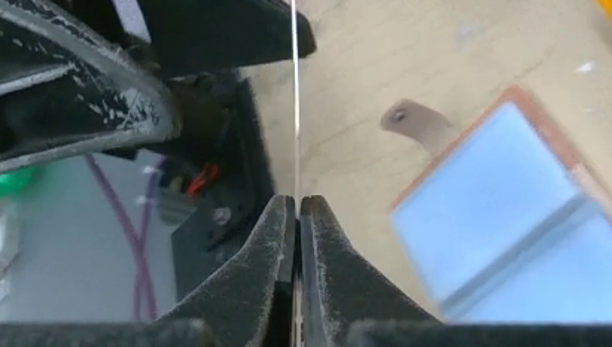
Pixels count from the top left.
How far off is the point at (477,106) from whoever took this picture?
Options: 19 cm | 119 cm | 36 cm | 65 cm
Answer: 36 cm
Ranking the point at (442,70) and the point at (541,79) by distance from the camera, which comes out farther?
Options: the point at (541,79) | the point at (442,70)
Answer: the point at (442,70)
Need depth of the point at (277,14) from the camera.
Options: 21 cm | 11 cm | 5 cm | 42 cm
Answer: 21 cm
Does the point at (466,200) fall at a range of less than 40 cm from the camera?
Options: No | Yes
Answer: Yes
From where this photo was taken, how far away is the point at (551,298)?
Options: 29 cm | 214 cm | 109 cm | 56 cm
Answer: 29 cm
